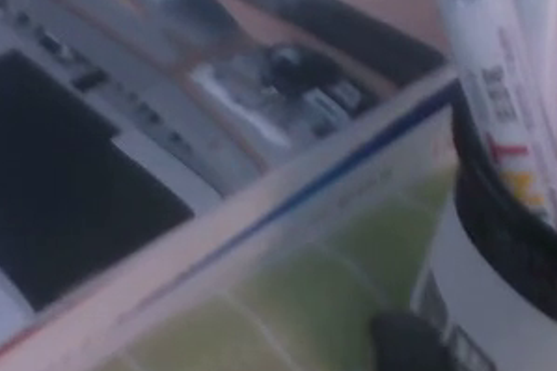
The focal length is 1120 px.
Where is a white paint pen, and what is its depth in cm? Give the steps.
Location: (475, 4)
Edge pixels: (475, 125), (543, 105)
Size in the image = √((543 - 475)² + (125 - 105)²) = 71 px
Real size ≈ 1.4 cm
Depth = focal length · real size / size in the image = 1120 · 1.4 / 71 = 22.1 cm
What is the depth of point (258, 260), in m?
0.348
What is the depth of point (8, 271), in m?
0.255
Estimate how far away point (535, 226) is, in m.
0.236
